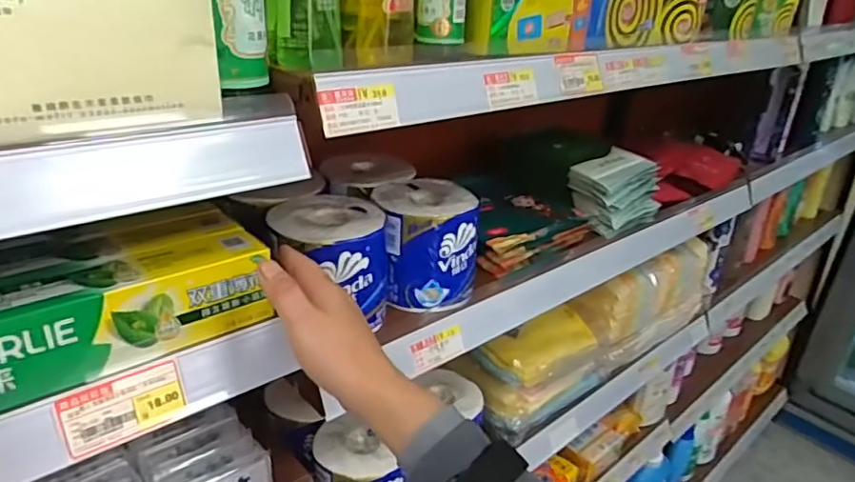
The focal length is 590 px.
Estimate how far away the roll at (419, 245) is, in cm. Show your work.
Edges: (425, 178), (425, 311)
Real size: about 14.1 cm
Size in pixels = 311 - 178 = 133 px
Distance from the camera = focal length * real size / size in pixels = 590 * 14.1 / 133 = 62.5 cm
